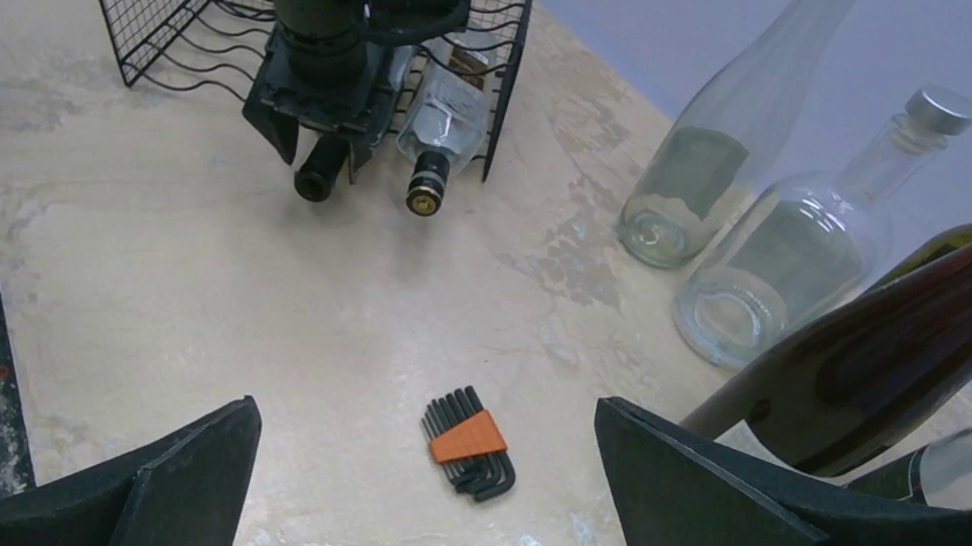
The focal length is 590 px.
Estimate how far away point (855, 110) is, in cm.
56.0
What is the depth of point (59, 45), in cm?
59.3
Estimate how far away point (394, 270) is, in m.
0.488
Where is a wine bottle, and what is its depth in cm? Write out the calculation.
Location: (847, 385)
Edges: (829, 313), (901, 437)
Span in pixels = sqrt((901 - 829)^2 + (437 - 313)^2) = 143 px
Real span: about 6.8 cm
Depth = focal length * real span / span in pixels = 590 * 6.8 / 143 = 28.1 cm
